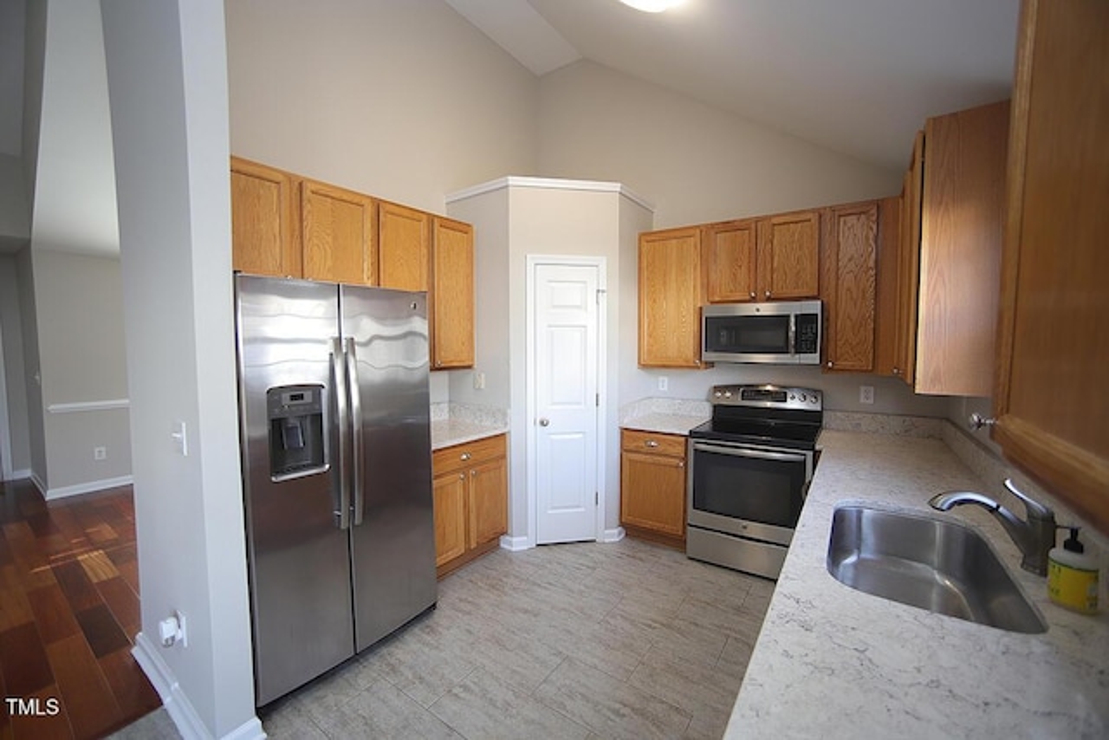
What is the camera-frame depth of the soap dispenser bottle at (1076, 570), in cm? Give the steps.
Edge pixels: (1075, 527), (1073, 611)
True span across the line of sight: about 18.3 cm
Span in the image = sqrt((1075 - 1073)^2 + (611 - 527)^2) = 84 px
Focal length: about 450 px
Depth = focal length * true span / span in the image = 450 * 18.3 / 84 = 98.0 cm
